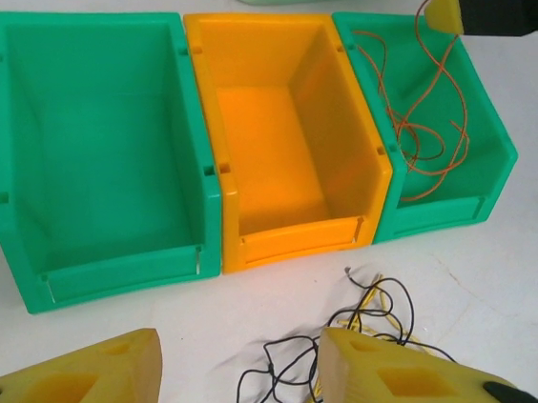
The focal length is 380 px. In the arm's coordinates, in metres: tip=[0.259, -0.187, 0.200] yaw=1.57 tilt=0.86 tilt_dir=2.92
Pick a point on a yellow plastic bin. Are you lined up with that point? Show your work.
Yellow plastic bin: at (303, 168)
Going straight down, the gripper lands at: (173, 355)
Offset right in the image ~ 0.104 m
Offset up in the image ~ 0.154 m
Image right, in the arm's axes = (cos(yaw), sin(yaw)) = (cos(1.57), sin(1.57)) = (0.001, 1.000)
Image up, in the arm's axes = (-sin(yaw), cos(yaw)) = (-1.000, 0.001)
Move = offset right * image right + offset up * image up = 0.104 * (0.001, 1.000) + 0.154 * (-1.000, 0.001) = (-0.154, 0.104) m
New position = tip + move = (0.259, -0.187) + (-0.154, 0.104) = (0.105, -0.083) m
Length of the move = sqrt((-0.154)**2 + 0.104**2) = 0.186 m
Lined up (within 0.02 m)? 0.186 >= 0.02, so no
